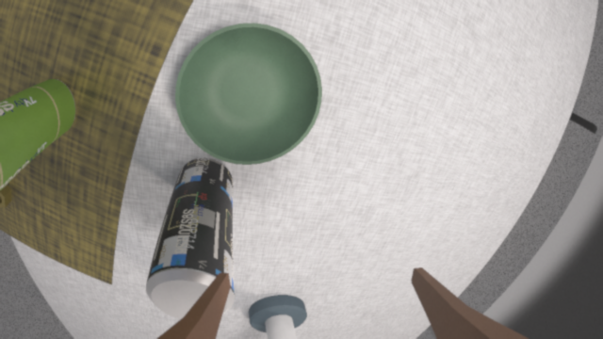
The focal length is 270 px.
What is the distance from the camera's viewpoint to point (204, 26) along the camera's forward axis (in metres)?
0.18

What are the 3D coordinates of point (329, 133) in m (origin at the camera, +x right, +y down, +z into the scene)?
(0.026, -0.034, 0.245)

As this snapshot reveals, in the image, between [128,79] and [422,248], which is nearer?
[128,79]

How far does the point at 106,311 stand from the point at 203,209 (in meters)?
0.37

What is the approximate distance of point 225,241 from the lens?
0.524 ft

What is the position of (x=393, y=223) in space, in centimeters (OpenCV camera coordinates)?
(12.0, 7.1, 32.8)

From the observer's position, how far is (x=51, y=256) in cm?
24.3

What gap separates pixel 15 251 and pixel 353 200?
2266 mm

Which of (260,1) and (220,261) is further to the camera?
(260,1)

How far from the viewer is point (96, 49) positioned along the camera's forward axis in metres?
0.16

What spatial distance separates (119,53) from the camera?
0.17 meters

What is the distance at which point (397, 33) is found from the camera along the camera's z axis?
20.8 centimetres

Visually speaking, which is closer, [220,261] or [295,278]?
[220,261]

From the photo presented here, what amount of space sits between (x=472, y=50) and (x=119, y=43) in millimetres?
341

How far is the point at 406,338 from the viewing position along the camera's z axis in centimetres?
60.9

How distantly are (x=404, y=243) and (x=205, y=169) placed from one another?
293mm

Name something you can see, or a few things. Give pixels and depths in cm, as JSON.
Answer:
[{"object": "bowl", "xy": [249, 93], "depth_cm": 20.8}, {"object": "can", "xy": [193, 238], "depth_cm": 14.1}]

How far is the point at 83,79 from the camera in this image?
0.544ft
